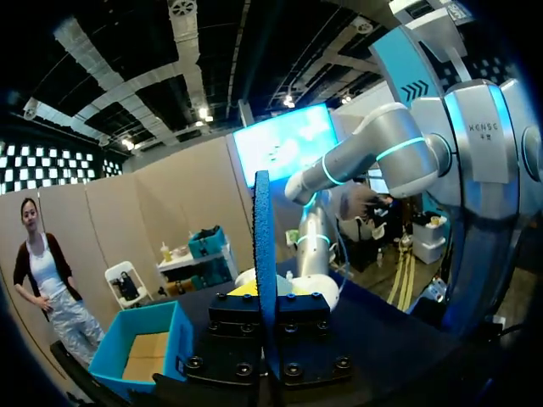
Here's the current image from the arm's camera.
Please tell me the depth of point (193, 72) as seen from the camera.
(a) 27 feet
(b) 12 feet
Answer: (b) 12 feet
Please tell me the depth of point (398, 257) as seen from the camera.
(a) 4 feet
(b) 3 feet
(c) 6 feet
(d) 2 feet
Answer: (c) 6 feet
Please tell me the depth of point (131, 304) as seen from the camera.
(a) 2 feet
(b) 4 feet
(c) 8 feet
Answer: (b) 4 feet
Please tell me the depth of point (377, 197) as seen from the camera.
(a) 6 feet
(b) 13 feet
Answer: (a) 6 feet
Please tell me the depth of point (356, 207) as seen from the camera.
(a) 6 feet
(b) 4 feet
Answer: (a) 6 feet
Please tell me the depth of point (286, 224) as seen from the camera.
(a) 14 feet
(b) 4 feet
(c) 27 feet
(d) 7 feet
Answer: (d) 7 feet
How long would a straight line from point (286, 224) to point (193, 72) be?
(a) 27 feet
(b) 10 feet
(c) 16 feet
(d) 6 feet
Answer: (c) 16 feet
